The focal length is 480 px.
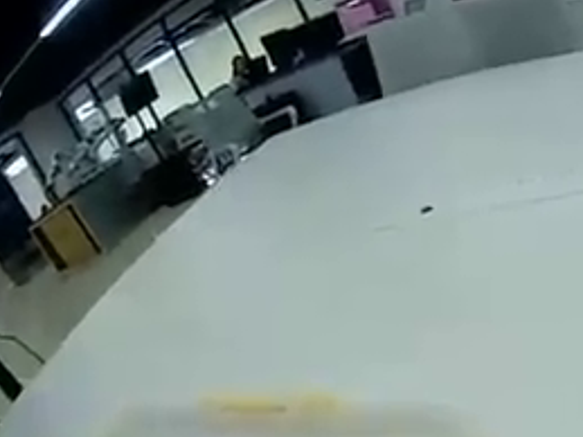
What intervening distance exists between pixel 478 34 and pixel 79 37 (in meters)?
5.898

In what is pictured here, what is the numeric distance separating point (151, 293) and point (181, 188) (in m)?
4.675

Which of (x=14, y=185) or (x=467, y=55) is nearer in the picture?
(x=467, y=55)

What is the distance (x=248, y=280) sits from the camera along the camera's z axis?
0.464m

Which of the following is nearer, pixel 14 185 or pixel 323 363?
pixel 323 363

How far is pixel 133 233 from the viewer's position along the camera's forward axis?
4.865 metres

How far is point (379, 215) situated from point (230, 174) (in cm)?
57.2

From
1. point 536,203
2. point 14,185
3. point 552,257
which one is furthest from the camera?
point 14,185

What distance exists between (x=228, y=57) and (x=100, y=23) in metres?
1.775

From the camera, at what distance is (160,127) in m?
5.472

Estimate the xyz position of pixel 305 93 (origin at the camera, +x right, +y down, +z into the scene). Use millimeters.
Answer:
(100, -1135, 4190)

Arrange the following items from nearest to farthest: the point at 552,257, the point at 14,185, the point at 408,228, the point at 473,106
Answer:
the point at 552,257
the point at 408,228
the point at 473,106
the point at 14,185

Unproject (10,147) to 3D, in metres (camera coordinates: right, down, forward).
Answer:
(-3.976, -1.195, 5.857)

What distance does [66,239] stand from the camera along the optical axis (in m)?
4.934

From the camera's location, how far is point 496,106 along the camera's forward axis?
627 millimetres

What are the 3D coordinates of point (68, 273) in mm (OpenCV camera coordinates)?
(-2506, 506, 4888)

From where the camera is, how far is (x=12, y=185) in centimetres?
585.1

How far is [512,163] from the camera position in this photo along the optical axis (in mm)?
432

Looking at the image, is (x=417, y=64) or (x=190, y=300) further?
(x=417, y=64)

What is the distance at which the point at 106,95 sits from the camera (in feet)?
19.929

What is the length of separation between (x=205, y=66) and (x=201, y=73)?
0.351ft

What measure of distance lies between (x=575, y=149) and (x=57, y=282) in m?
5.306

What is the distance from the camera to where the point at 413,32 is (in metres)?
0.936
